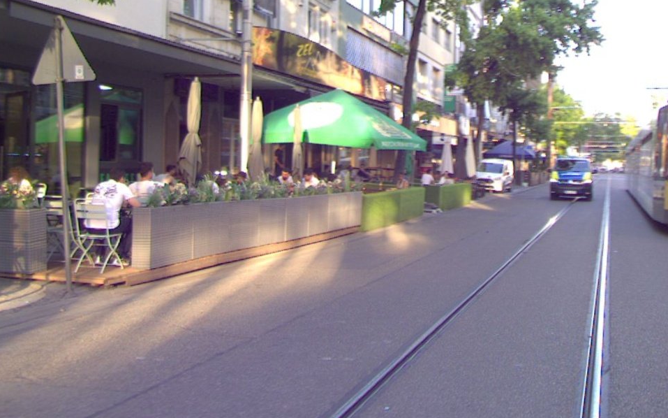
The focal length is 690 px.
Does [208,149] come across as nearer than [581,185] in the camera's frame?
Yes

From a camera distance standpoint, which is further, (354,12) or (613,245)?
(354,12)

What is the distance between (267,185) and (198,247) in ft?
8.01

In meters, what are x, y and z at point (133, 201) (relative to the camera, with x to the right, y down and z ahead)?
(-2.54, -0.10, 9.06)

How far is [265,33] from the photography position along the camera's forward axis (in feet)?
59.4

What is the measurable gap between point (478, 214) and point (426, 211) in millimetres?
1949

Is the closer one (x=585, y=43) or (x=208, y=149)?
(x=208, y=149)

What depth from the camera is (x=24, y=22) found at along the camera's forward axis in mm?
12053

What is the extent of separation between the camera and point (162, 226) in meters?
9.30

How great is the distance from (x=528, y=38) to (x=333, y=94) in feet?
51.6

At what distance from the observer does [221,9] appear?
20312 millimetres

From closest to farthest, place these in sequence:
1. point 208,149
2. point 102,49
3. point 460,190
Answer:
point 102,49 → point 208,149 → point 460,190

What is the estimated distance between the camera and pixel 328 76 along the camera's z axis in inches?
861

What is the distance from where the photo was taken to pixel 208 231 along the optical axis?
10344 millimetres

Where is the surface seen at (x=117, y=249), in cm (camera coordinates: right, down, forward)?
(-279, 50, 928)

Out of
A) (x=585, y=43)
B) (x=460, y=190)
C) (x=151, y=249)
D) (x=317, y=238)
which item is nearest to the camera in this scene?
(x=151, y=249)

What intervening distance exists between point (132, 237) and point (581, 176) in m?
25.5

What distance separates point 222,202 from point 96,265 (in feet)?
7.73

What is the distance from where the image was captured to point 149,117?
17.4 m

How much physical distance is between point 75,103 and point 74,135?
67cm

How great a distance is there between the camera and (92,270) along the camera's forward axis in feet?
27.5

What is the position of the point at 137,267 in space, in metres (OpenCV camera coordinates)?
(-2.43, 0.68, 8.90)

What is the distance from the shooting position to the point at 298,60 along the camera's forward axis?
19.9 metres
